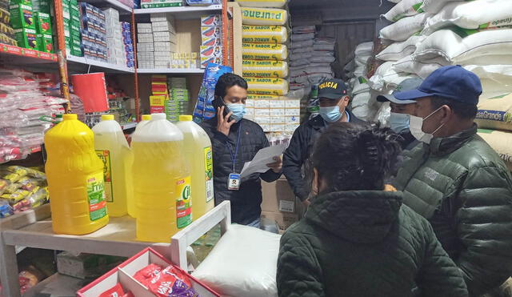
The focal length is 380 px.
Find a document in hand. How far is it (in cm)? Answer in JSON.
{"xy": [262, 160], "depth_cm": 178.1}
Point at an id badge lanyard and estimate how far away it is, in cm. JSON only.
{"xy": [234, 158], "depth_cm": 200.4}
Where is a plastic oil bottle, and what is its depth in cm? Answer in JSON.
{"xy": [160, 181], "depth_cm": 104.9}
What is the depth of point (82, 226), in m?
1.09
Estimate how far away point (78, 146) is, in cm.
106.3
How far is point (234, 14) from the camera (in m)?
2.90
